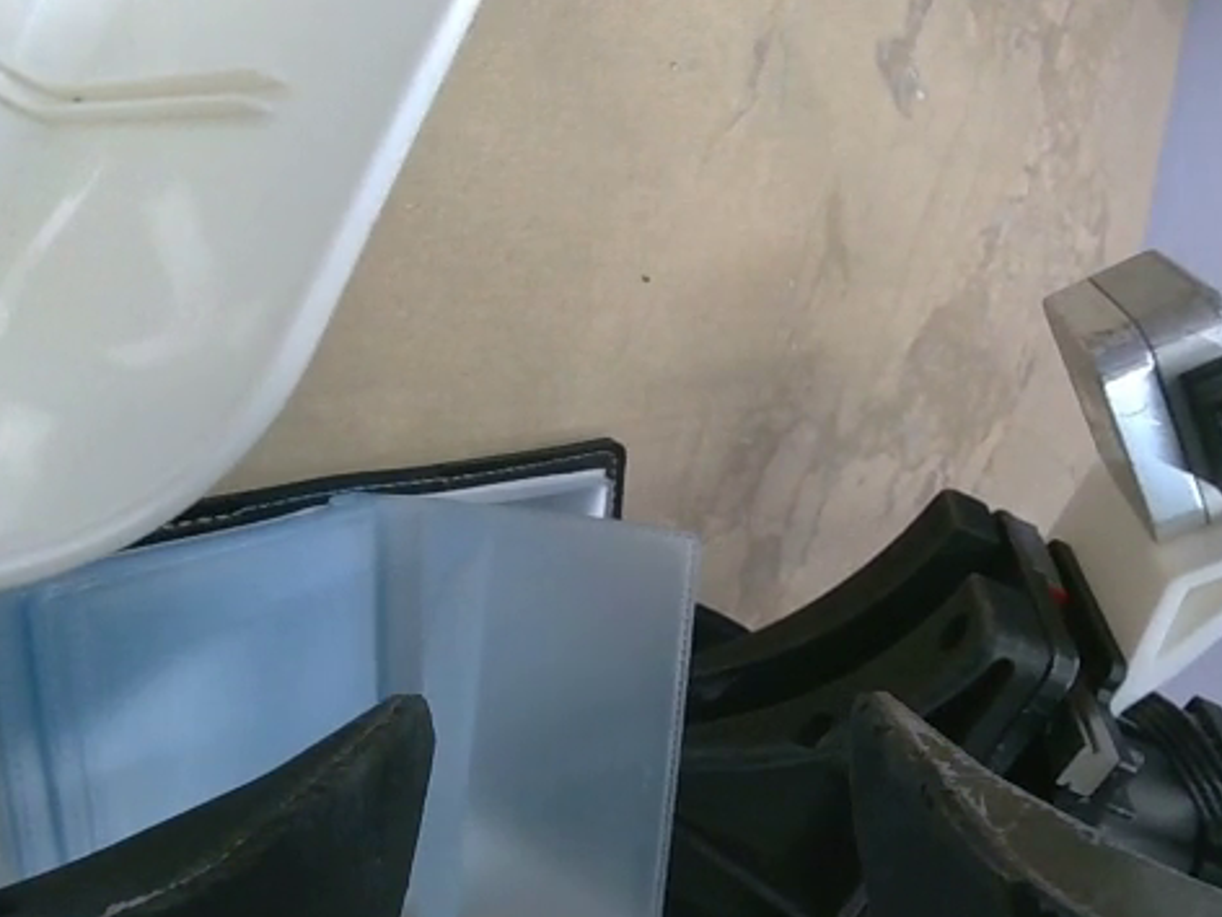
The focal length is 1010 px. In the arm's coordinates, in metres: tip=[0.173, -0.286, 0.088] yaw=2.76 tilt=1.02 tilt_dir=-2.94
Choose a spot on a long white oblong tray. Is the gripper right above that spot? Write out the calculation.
Long white oblong tray: at (34, 148)
Going straight down, the gripper lands at: (352, 605)
Error right in the picture ≈ -0.037 m
Error up in the picture ≈ 0.078 m
Picture right, in the arm's axes = (cos(yaw), sin(yaw)) = (cos(2.76), sin(2.76)) = (-0.928, 0.372)
Picture up, in the arm's axes = (-sin(yaw), cos(yaw)) = (-0.372, -0.928)
Move = error right · picture right + error up · picture up = -0.037 · (-0.928, 0.372) + 0.078 · (-0.372, -0.928) = (0.005, -0.086) m
Target = tip + move = (0.173, -0.286) + (0.005, -0.086) = (0.178, -0.372) m
Length of the move = √(0.005² + (-0.086)²) = 0.086 m
Lined up (within 0.02 m)? 0.086 ≥ 0.02, so no
